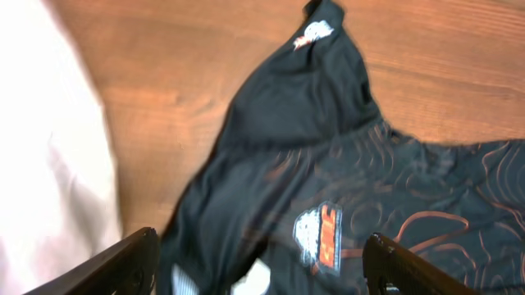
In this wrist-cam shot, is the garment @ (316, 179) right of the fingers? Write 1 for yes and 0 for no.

1

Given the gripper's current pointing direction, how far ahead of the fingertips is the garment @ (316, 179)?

Roughly 19.5 cm

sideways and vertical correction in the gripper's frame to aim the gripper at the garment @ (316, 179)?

Right: 6.2 cm, then down: 9.8 cm

